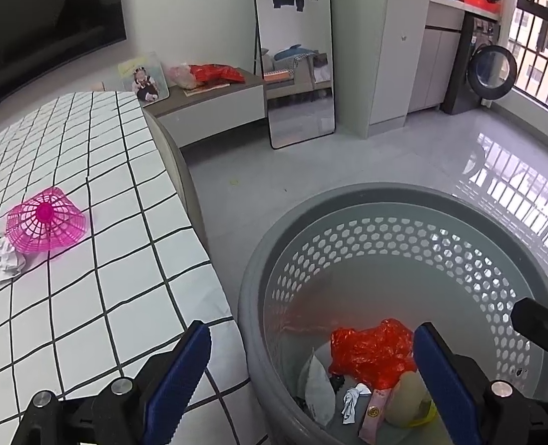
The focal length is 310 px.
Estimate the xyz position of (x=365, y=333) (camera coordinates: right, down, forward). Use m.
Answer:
(0.118, 0.146, 0.370)

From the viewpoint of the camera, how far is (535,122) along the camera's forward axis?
5.916 feet

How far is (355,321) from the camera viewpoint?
397 mm

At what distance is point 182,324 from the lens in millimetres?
160

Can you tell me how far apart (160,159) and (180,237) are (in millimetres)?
108

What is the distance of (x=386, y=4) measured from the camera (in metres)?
1.101

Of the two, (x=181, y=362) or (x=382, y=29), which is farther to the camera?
(x=382, y=29)

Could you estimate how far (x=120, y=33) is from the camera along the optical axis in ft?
3.321

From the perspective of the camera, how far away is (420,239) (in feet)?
0.997

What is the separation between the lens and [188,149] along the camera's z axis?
5.359ft

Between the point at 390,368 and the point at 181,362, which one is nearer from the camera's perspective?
the point at 181,362

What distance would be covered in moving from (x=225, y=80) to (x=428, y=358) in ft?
4.791

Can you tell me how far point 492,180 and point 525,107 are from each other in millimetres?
1249

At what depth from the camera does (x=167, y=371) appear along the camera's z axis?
0.082 m

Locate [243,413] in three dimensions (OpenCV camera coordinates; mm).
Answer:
(-19, 101, 141)

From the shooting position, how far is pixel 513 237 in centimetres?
22.3

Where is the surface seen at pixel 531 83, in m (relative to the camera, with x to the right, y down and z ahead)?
(2.218, -1.328, 1.799)

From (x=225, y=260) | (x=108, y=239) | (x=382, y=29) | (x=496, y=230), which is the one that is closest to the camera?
(x=108, y=239)

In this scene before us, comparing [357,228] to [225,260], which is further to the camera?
[225,260]

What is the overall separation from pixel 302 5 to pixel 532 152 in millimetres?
1948

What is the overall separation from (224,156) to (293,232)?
1.395m

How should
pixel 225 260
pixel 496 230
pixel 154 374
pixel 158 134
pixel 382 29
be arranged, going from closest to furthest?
pixel 154 374 < pixel 496 230 < pixel 158 134 < pixel 225 260 < pixel 382 29

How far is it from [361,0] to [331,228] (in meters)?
1.465
